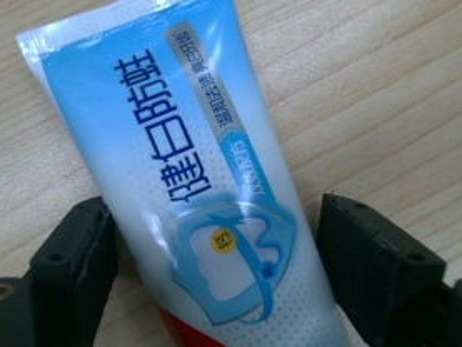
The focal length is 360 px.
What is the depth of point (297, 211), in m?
0.090
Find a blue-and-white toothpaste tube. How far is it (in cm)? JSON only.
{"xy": [140, 65], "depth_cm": 9.2}
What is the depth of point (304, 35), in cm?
10.5
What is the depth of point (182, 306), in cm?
8.6
